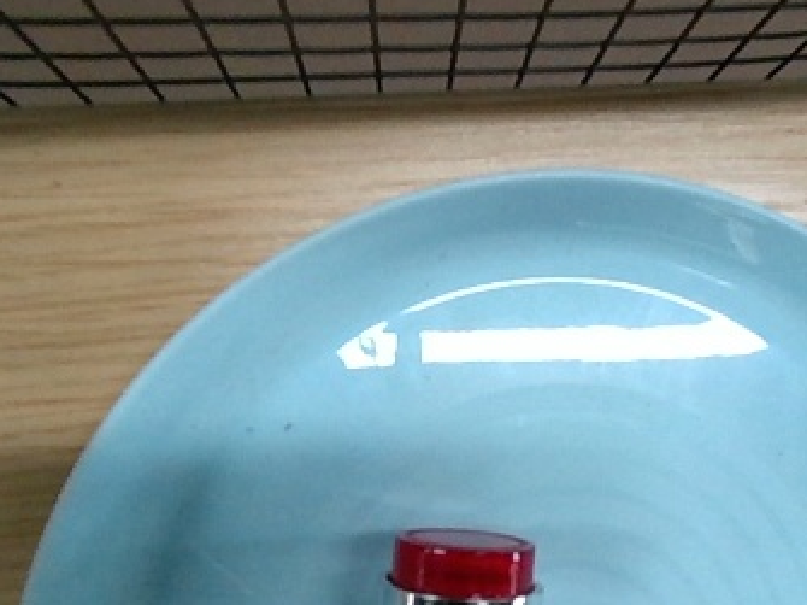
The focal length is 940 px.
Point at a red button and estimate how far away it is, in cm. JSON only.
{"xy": [449, 565], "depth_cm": 14.1}
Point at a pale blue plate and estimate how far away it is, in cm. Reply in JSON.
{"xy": [774, 495], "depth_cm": 18.3}
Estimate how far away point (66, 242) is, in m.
0.170
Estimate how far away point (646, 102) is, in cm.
18.8
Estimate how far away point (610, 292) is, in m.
0.176
